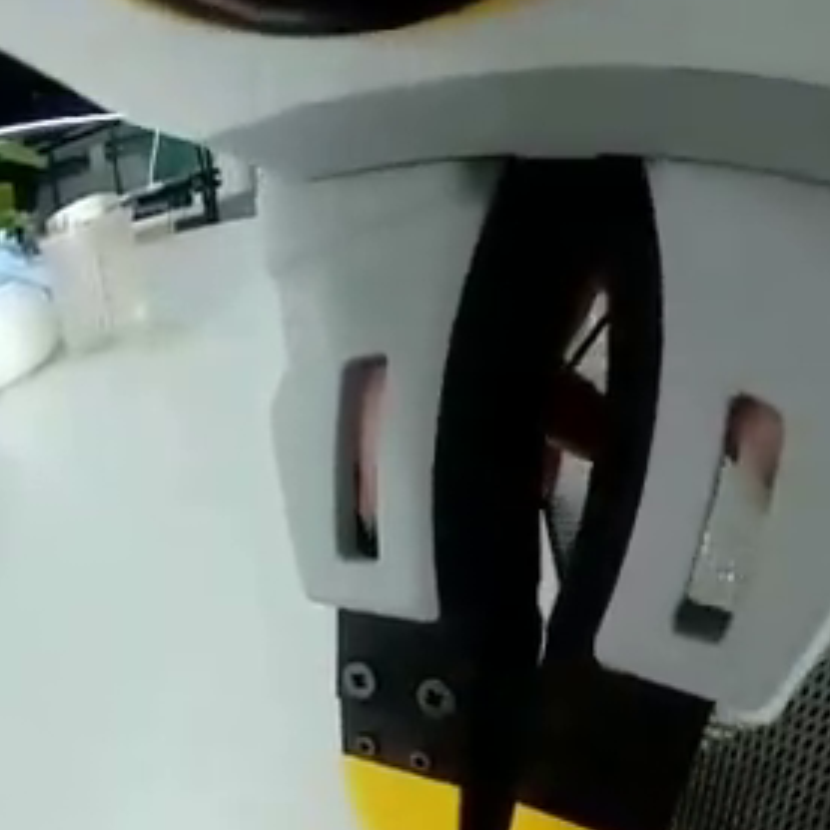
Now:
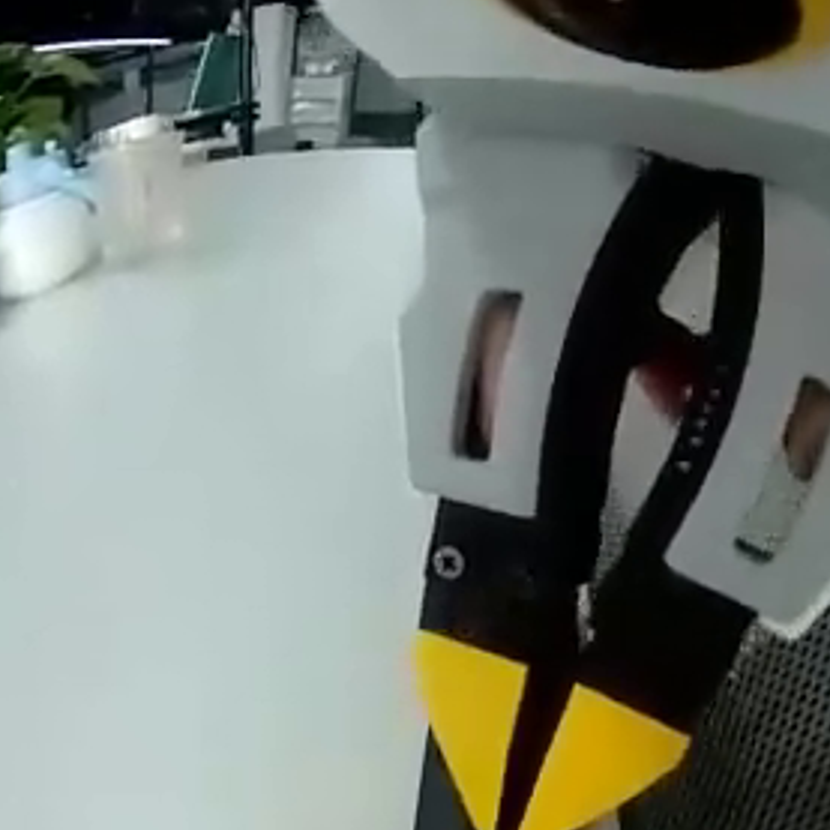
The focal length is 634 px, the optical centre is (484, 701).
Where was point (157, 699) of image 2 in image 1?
[139, 822]
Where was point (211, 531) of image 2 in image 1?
[184, 633]
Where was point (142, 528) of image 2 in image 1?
[114, 635]
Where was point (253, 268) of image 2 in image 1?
[217, 341]
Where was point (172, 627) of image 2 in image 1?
[150, 742]
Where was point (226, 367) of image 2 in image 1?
[193, 450]
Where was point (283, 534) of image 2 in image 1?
[257, 631]
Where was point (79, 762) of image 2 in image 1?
out of view
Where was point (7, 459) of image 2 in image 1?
out of view
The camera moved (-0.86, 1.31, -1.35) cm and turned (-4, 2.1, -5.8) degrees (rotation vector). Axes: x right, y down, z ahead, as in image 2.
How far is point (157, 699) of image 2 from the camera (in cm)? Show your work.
Same point in image 1: (139, 822)
Lens distortion: too large to triangulate
Estimated depth ~ 16.5 cm
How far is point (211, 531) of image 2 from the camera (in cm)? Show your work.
Same point in image 1: (184, 633)
Lens distortion: too large to triangulate
Estimated depth ~ 20.5 cm
